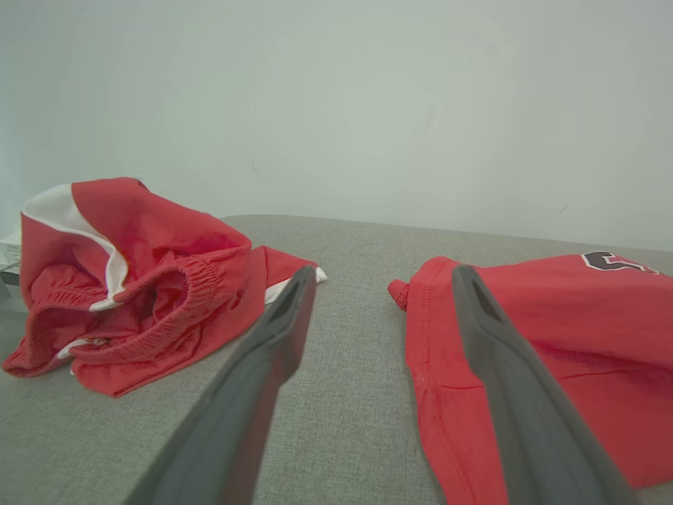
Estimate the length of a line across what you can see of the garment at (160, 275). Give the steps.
True size ≈ 13.3 cm
Endpoints: (137, 387), (175, 204)
Size in pixels = √((175 − 137)² + (387 − 204)²) = 187 px
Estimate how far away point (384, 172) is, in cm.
63.9
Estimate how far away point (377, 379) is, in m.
0.25
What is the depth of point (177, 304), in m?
0.25
